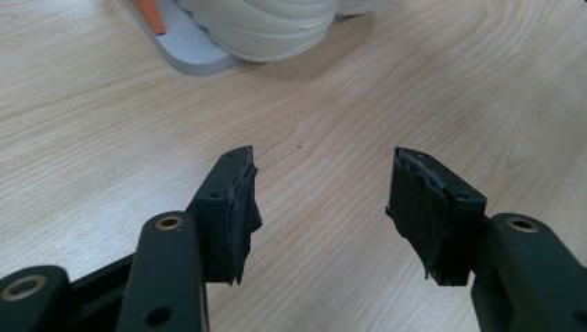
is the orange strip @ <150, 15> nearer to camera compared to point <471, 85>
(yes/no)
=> Yes
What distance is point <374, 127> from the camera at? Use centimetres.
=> ~22.5 cm
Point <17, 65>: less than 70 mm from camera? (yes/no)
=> No
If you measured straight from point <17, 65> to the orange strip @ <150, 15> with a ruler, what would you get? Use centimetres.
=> ~7.8 cm
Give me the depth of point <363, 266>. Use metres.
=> ~0.183 m
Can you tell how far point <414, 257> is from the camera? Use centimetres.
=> ~19.5 cm
